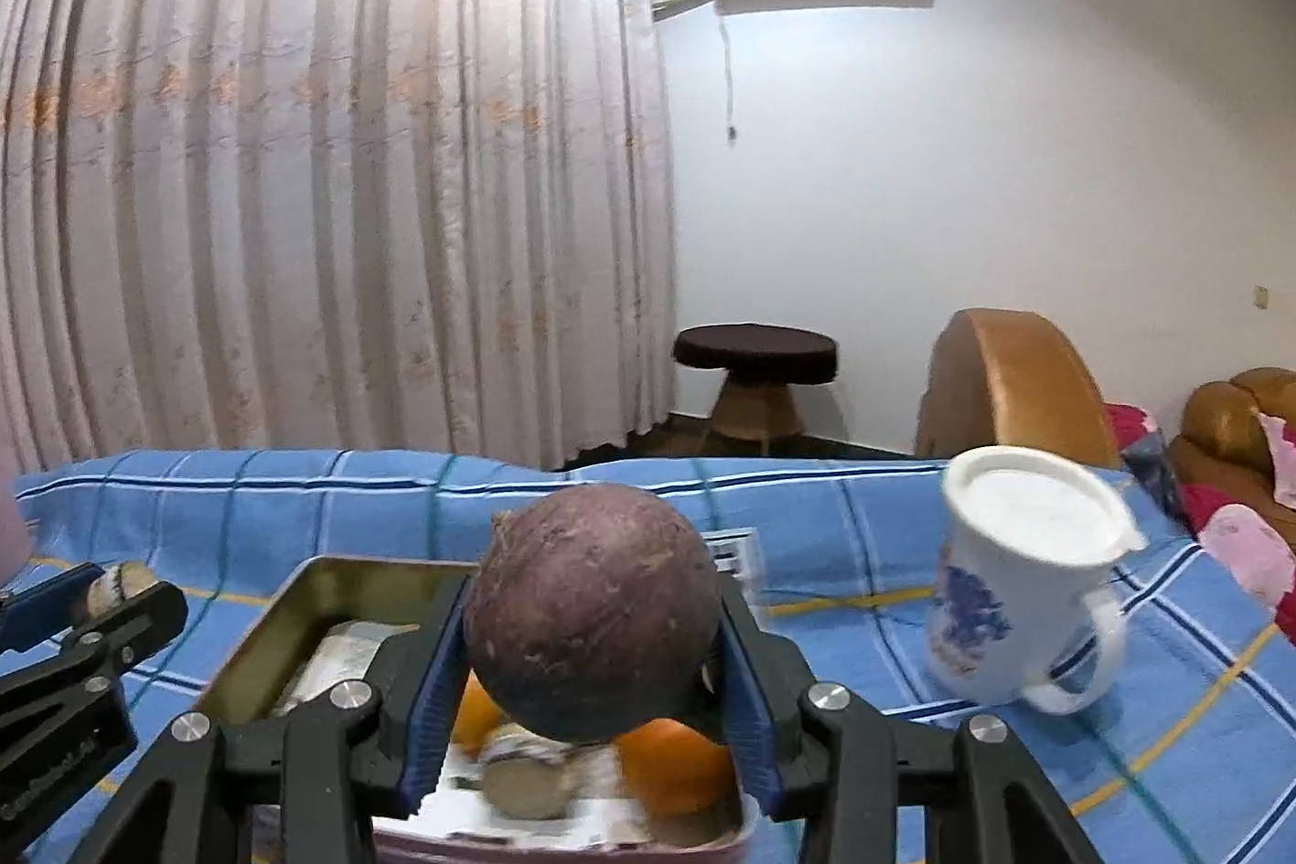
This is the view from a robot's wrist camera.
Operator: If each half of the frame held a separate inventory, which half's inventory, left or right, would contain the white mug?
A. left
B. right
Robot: B.
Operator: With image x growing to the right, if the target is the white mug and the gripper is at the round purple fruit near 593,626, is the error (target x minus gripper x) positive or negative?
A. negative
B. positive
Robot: B.
